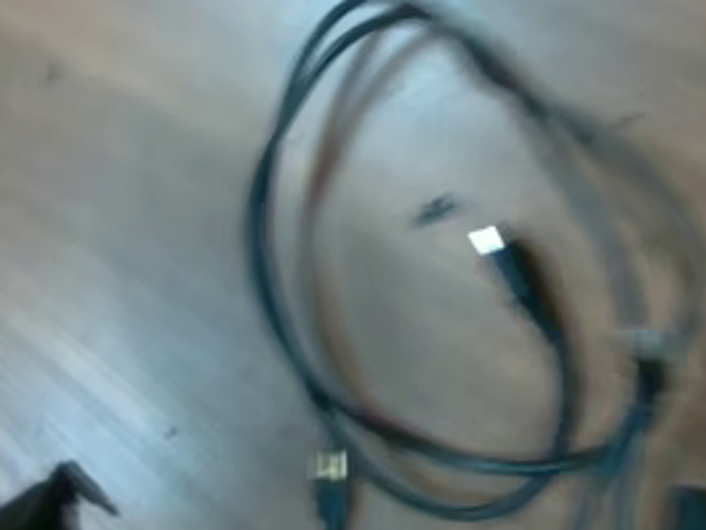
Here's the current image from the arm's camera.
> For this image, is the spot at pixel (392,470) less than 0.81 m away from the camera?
Yes
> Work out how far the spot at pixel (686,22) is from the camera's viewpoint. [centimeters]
Looks like 31.7 cm.
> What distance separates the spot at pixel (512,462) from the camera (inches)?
Somewhere near 14.0 in.
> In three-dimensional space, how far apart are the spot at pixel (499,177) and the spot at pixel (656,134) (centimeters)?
Approximately 6.5 cm.
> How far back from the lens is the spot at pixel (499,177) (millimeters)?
It's roughly 355 mm from the lens.
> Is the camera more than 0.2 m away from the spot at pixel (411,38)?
Yes
